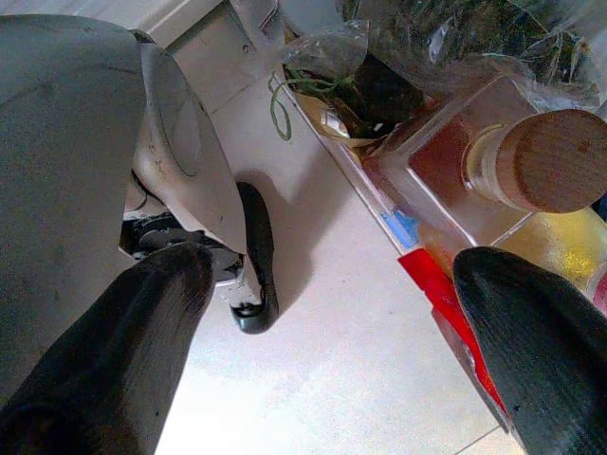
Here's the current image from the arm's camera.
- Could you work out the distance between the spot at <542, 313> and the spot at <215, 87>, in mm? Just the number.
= 554
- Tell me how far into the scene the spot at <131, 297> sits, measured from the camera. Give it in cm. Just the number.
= 6.9
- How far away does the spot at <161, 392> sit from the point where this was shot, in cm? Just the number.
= 7.5
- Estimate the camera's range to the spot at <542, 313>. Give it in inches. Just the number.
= 2.7
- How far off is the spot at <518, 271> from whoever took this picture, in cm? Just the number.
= 8.0
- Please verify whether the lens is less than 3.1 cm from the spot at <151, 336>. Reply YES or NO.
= NO
